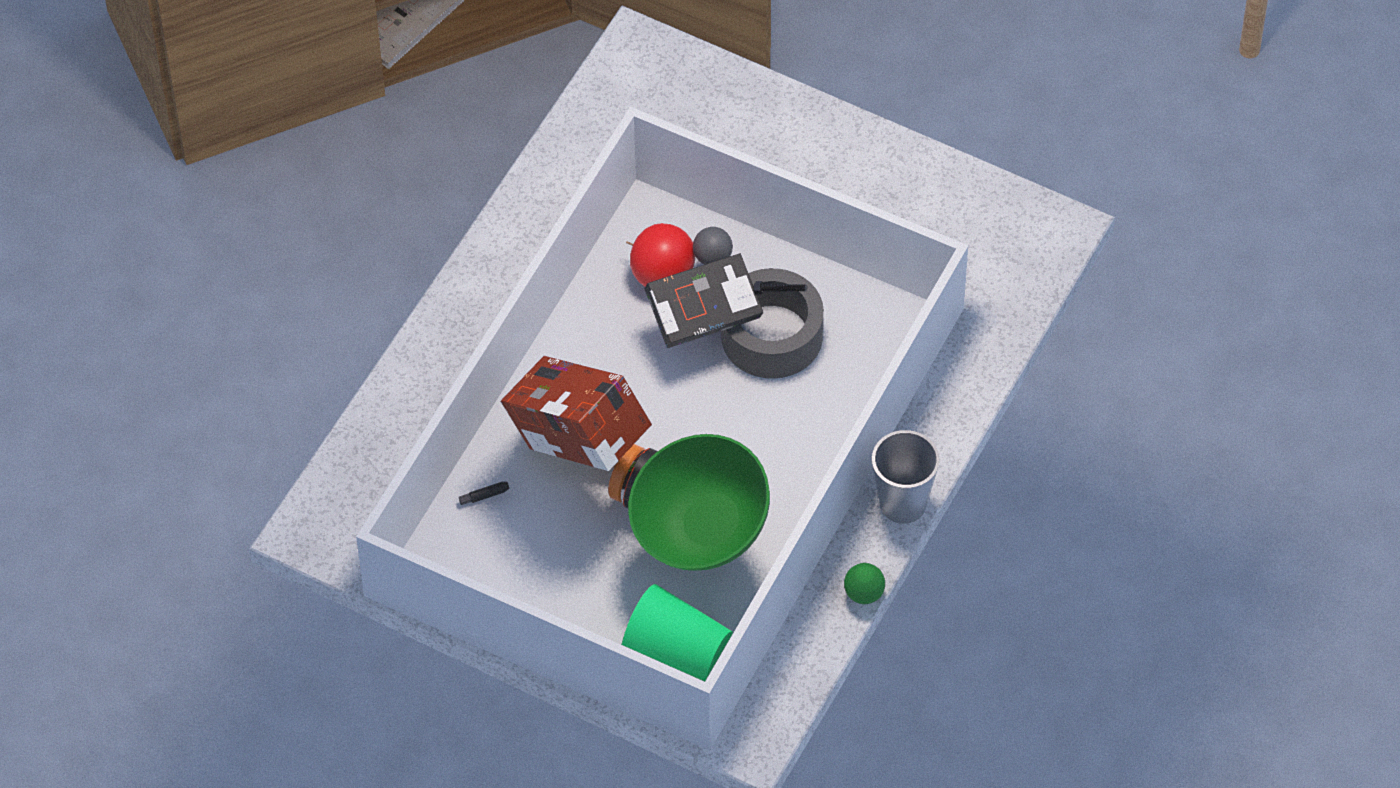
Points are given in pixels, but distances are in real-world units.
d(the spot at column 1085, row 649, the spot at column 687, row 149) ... 1.06 meters
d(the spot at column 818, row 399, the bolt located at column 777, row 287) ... 0.13 meters
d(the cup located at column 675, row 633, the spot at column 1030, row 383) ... 1.36 meters
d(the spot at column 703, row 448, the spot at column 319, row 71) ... 1.49 meters
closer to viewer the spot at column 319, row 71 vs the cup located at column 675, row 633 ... The cup located at column 675, row 633
